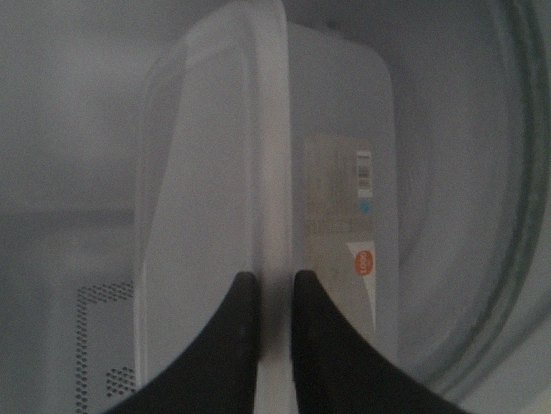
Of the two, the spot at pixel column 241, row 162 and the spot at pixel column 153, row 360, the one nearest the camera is the spot at pixel column 241, row 162.
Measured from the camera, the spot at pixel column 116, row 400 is 27 cm away.
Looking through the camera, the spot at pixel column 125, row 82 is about 31 cm away.
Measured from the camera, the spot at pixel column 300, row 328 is 10 cm away.
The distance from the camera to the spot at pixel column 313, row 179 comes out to 13 cm.
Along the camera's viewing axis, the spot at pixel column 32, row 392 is 26 cm out.
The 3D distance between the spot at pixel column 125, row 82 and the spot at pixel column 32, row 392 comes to 21 cm.
